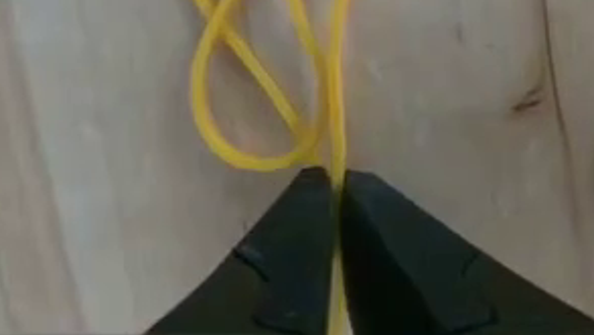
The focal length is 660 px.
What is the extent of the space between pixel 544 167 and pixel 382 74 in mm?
24

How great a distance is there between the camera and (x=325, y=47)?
0.285 feet

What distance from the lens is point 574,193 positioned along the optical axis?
84 mm

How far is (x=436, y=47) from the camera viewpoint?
0.08 meters

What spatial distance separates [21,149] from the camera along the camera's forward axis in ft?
0.33

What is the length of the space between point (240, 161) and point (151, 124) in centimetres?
1.4

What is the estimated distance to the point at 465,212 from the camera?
88mm

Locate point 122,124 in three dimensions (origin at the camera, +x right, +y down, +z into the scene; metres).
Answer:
(-0.025, -0.006, 0.096)

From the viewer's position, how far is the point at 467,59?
8.3 cm

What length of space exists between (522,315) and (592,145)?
29mm

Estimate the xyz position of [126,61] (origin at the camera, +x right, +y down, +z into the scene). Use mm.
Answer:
(-24, -15, 93)

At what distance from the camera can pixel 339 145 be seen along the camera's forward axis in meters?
0.09

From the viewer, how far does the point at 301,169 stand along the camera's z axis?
94mm

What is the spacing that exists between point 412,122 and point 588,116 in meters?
0.02

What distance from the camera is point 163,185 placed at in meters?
0.10

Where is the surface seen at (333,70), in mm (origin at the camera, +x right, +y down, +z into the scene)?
(5, -13, 87)

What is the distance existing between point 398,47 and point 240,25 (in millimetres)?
22
